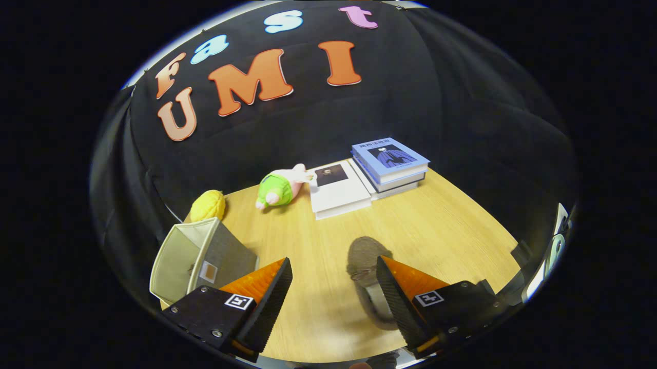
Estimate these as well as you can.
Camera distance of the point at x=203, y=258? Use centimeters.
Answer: Looks like 19.4 cm.
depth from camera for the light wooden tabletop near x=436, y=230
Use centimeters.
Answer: Somewhere near 33.0 cm.
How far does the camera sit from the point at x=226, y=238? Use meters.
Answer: Roughly 0.277 m from the viewpoint.
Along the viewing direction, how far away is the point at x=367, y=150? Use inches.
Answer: Maybe 21.0 in.
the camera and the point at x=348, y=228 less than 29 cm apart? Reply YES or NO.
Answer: NO.
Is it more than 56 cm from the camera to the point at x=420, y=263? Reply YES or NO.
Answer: NO.
